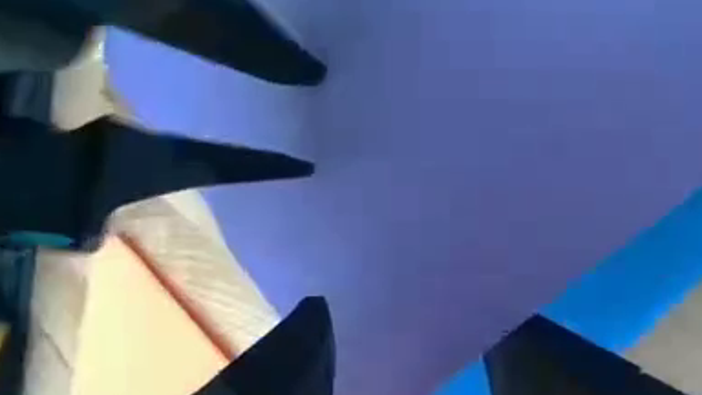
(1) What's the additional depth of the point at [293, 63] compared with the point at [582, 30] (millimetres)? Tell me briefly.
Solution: The point at [293, 63] sits deeper in the scene than the point at [582, 30], by 47 millimetres.
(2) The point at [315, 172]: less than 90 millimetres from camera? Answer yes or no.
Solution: no
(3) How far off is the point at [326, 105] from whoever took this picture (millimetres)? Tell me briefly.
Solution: The point at [326, 105] is at a depth of 186 millimetres.
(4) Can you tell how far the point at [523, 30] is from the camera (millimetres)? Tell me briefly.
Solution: The point at [523, 30] appears at a camera distance of 143 millimetres.
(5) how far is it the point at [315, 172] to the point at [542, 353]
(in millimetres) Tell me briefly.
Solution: The estimated distance from the point at [542, 353] to the point at [315, 172] is 122 millimetres.
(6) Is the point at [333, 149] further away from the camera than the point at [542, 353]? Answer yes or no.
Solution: yes
